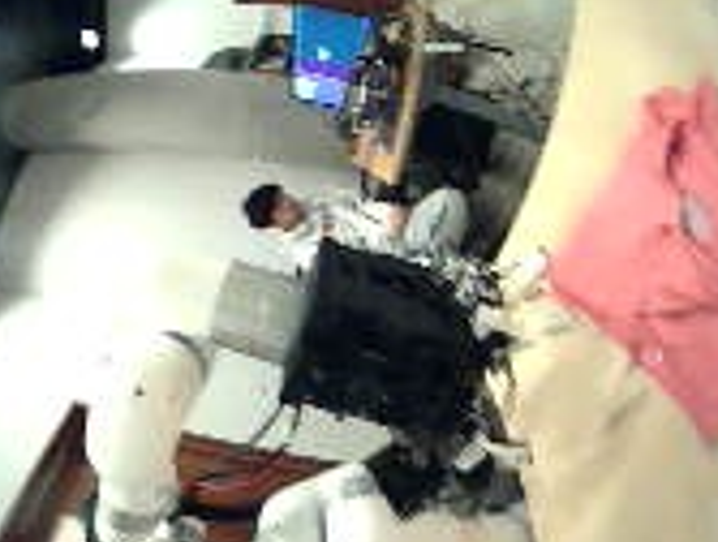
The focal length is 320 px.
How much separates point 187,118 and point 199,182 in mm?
508

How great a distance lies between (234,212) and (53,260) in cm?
148.3

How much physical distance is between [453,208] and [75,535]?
81.82 inches

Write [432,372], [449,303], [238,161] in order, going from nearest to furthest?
[432,372], [449,303], [238,161]

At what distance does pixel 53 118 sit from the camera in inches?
69.94

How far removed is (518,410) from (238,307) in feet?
1.545

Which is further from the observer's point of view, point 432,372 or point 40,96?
point 40,96

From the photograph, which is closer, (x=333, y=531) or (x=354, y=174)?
(x=333, y=531)

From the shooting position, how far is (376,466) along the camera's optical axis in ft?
0.892

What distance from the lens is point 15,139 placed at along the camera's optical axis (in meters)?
1.745

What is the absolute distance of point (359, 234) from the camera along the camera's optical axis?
137.7 centimetres

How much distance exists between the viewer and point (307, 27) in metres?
1.516

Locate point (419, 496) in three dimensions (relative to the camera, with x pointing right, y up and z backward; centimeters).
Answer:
(6.7, -19.2, -25.4)

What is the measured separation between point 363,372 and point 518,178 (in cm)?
191.2

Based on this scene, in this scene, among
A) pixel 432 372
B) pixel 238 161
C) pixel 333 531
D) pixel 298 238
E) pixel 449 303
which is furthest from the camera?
pixel 238 161

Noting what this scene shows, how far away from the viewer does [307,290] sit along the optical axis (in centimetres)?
23.4

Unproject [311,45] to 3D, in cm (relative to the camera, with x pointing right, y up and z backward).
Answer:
(-16.8, 125.8, -163.8)

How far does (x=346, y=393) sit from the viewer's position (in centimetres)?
21.0

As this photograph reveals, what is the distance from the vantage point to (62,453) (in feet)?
3.231

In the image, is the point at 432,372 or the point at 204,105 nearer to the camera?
the point at 432,372

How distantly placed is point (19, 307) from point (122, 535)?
254.4 cm

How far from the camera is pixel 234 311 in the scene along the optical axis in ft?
0.763

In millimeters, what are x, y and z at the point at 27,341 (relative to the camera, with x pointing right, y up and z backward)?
(-2083, -406, -1311)
